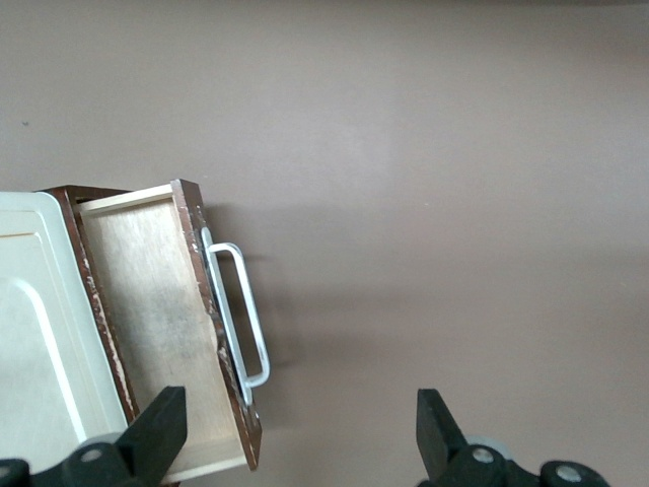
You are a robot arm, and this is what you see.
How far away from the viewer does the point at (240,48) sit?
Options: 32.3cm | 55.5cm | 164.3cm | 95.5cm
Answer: 55.5cm
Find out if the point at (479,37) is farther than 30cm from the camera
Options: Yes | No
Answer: Yes
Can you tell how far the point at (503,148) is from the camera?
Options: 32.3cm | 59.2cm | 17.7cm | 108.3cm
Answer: 59.2cm
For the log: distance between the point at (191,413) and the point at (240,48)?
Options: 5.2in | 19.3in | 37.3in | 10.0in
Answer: 19.3in
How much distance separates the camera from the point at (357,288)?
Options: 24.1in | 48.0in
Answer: 24.1in
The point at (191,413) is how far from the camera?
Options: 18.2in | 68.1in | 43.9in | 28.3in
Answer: 18.2in
